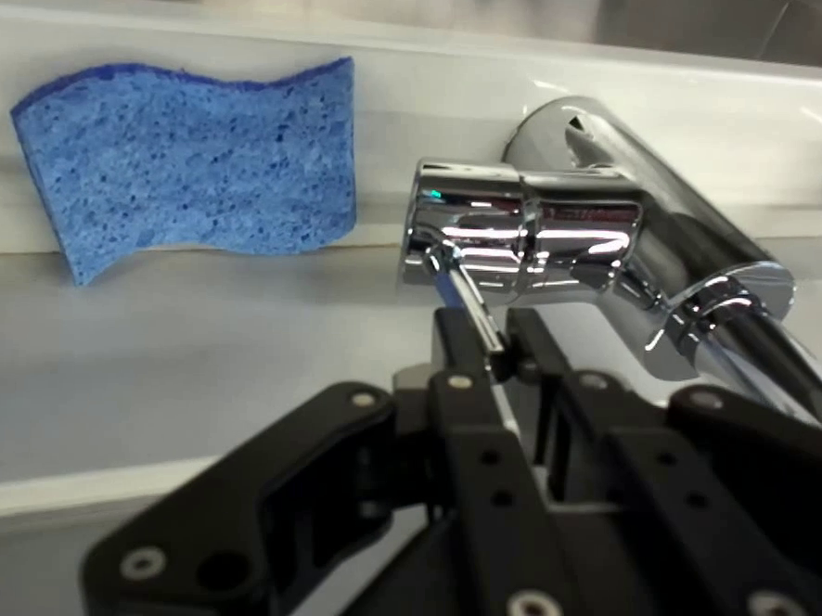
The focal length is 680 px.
depth to the blue sponge at (199, 160): 23.1 centimeters.
estimated width of the blue sponge at (199, 160): 6.2 centimeters.
the blue sponge at (199, 160) measured length: 10.4 centimeters.
